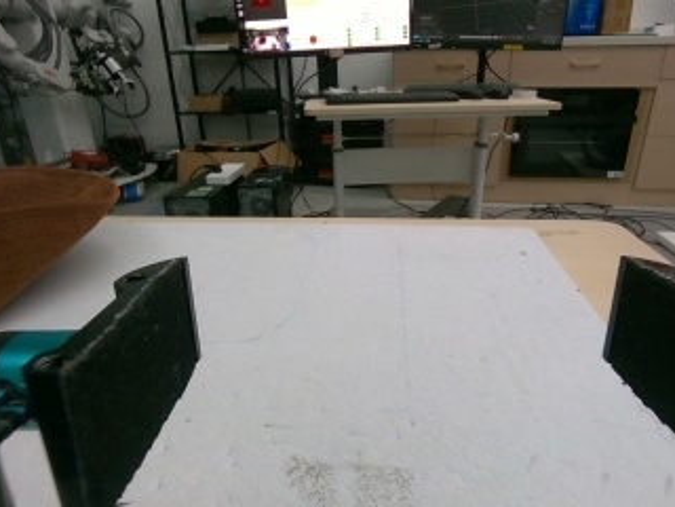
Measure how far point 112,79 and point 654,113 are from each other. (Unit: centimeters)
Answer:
Estimated: 310.5 centimeters.
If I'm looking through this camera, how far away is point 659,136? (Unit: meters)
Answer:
Looks like 2.355 meters.
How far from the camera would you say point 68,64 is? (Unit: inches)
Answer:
It's 106.3 inches away.
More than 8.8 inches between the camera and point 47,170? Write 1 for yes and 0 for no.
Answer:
1
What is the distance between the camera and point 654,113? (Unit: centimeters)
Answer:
The depth is 232.0 centimeters.
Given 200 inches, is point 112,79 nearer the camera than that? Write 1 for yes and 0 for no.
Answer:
1
